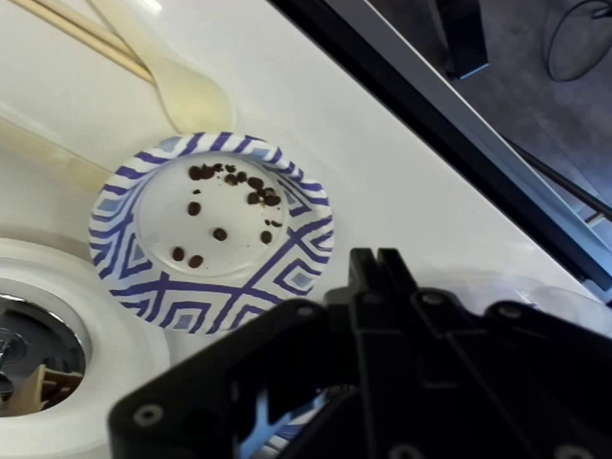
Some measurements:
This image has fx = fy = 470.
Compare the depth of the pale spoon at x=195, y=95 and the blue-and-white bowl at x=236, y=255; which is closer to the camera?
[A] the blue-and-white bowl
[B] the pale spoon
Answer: [B] the pale spoon
